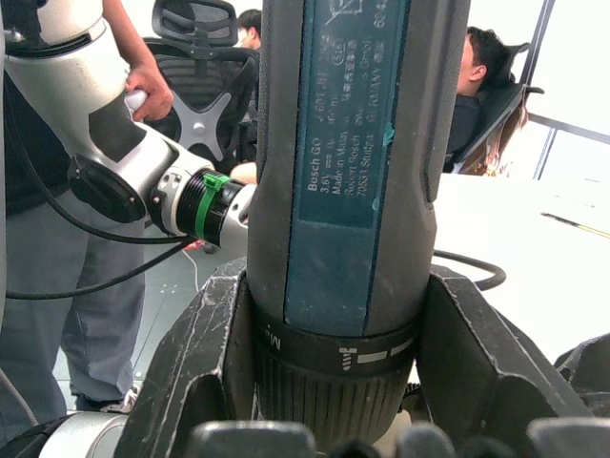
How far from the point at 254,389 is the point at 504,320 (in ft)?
0.183

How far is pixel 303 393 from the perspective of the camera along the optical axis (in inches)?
3.03

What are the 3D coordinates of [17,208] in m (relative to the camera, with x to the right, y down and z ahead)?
(-0.373, -0.026, 0.480)

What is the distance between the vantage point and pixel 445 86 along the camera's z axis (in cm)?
6.2

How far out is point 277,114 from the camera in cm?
6.4

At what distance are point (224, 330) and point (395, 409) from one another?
4.8 centimetres

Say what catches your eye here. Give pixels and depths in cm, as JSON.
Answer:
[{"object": "table", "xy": [519, 248], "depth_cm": 46.2}]

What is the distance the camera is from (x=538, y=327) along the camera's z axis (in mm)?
321

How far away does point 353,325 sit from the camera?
7.0cm

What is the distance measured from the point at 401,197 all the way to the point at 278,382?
4.6 centimetres

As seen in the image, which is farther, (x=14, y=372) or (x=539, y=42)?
(x=539, y=42)

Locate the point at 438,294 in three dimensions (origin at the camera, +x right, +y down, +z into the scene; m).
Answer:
(0.026, 0.013, 0.074)

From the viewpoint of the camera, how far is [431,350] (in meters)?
0.076

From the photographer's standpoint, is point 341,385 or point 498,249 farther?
point 498,249

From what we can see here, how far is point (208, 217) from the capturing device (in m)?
0.267

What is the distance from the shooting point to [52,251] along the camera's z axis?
554 millimetres

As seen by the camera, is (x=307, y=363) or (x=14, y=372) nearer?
(x=307, y=363)
